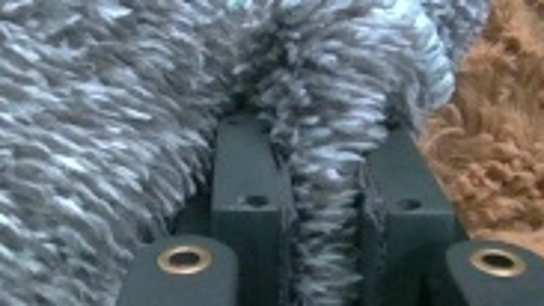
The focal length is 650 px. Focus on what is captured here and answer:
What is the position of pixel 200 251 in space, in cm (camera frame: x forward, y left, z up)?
(7.6, 0.8, -1.2)

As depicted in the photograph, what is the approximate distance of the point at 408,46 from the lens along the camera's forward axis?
4.05 inches

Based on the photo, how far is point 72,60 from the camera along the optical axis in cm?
10.0

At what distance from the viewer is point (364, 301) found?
0.09 meters

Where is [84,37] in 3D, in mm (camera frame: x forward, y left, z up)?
(102, 29, 18)

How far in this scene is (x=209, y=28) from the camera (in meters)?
0.11

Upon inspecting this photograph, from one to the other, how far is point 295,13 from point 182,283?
0.165 ft

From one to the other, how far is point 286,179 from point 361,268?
0.02 m

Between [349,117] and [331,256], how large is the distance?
2.1cm

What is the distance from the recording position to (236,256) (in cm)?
7.5

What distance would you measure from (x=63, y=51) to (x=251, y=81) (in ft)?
0.10

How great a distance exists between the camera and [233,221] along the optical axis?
0.08 metres

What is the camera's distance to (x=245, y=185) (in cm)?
8.7

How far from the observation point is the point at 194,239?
7.9 centimetres

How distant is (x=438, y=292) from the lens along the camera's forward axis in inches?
2.96

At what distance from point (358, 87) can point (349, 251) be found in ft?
0.08

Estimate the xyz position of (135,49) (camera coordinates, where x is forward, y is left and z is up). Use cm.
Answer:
(10.3, 2.2, 1.6)
